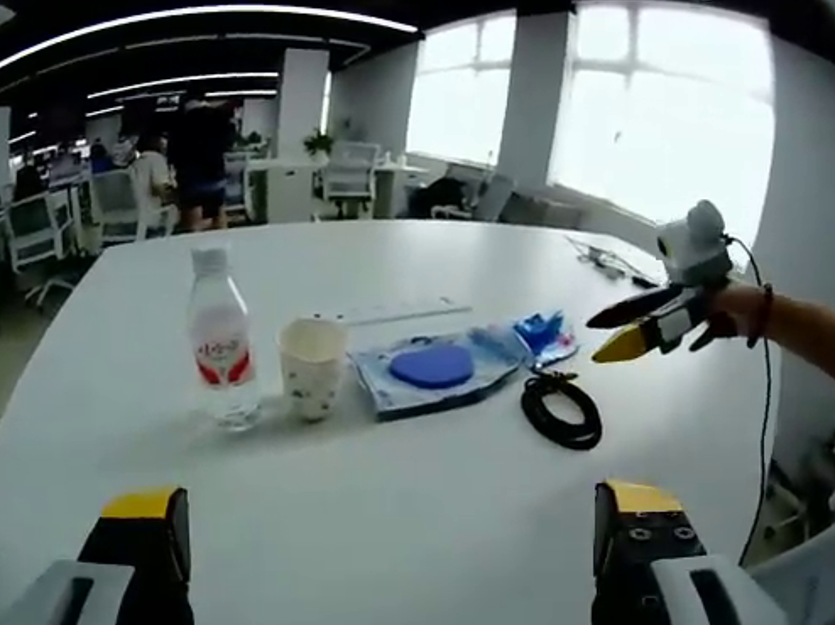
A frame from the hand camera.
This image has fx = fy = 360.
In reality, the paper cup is 5.4 centimeters wide.
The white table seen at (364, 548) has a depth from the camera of 23.4 centimeters.
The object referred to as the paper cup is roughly 10.1 centimeters long.
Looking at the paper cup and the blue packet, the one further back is the blue packet.
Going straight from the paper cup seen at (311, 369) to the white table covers 15.2 centimeters.
